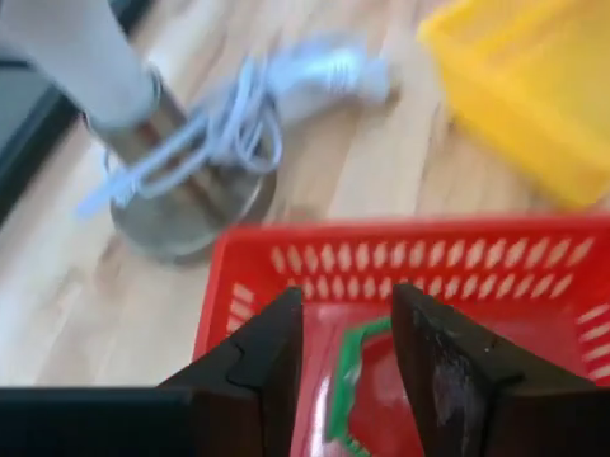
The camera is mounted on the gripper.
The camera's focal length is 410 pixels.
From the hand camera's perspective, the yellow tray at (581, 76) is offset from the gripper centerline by 5.9 cm up.
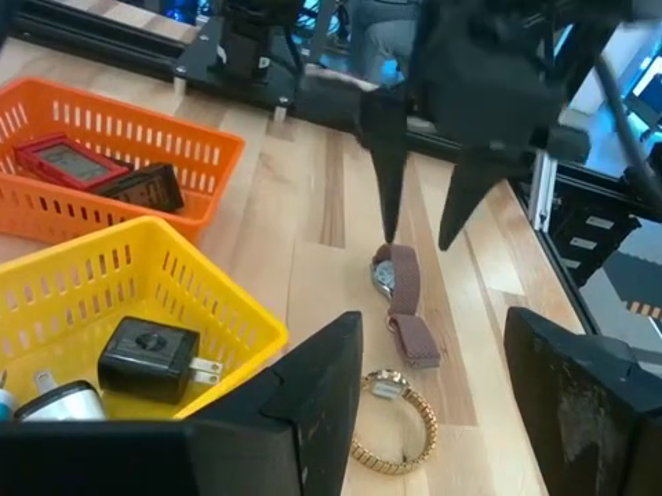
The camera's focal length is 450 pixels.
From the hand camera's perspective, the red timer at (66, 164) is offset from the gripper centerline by 0.9 cm up.
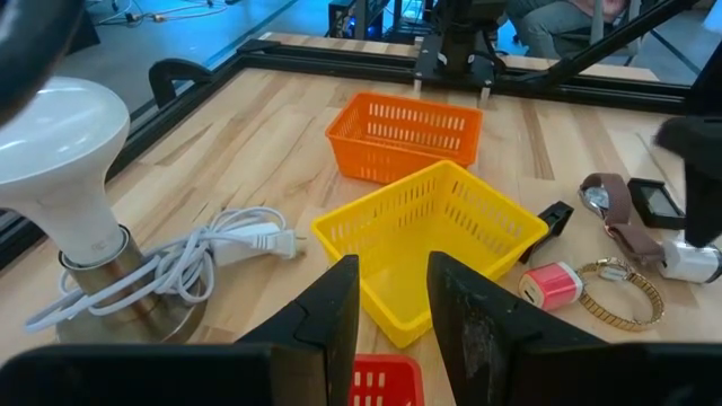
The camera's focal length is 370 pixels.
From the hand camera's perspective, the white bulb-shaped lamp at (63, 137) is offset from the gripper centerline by 2.9 cm up.
